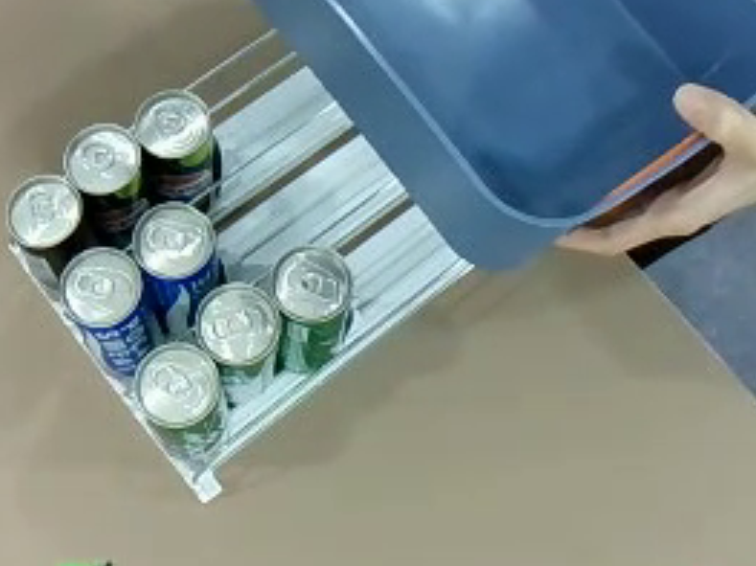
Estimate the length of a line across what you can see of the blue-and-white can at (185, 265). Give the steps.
Real span ≈ 4.4 cm
Endpoints: (148, 278), (216, 255)
Apparent span = √((216 - 148)² + (278 - 255)²) = 72 px
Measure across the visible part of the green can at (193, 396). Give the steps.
Real span ≈ 5.0 cm
Endpoints: (146, 420), (221, 383)
Apparent span = √((221 - 146)² + (420 - 383)²) = 84 px
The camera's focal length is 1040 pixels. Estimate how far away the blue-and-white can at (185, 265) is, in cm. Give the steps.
Distance from the camera = focal length · real span / apparent span = 1040 · 4.4 / 72 = 63.6 cm
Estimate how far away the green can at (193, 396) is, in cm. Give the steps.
Distance from the camera = focal length · real span / apparent span = 1040 · 5.0 / 84 = 61.9 cm
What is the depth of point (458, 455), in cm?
75.1
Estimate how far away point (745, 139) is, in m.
0.491
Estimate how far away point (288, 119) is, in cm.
81.8
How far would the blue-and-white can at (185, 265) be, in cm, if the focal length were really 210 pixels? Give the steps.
Distance from the camera = focal length · real span / apparent span = 210 · 4.4 / 72 = 12.8 cm
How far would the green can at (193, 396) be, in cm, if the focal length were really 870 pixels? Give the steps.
Distance from the camera = focal length · real span / apparent span = 870 · 5.0 / 84 = 51.8 cm
